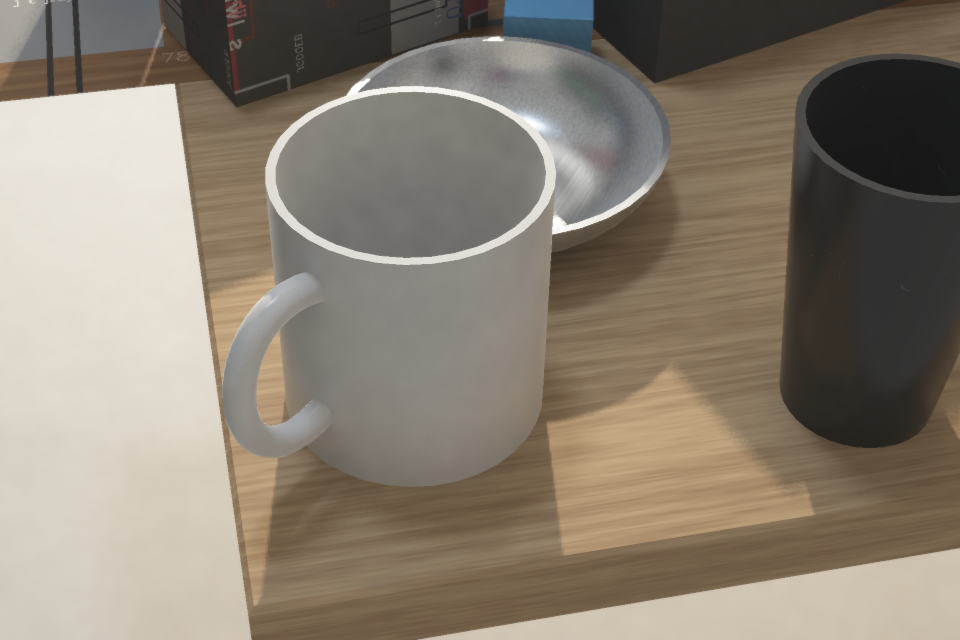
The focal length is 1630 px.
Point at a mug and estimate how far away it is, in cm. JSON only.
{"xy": [396, 326], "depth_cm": 47.3}
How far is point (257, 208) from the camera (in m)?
0.623
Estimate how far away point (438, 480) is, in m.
0.520
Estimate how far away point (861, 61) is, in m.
0.502
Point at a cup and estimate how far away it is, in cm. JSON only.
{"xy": [873, 248], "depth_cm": 47.1}
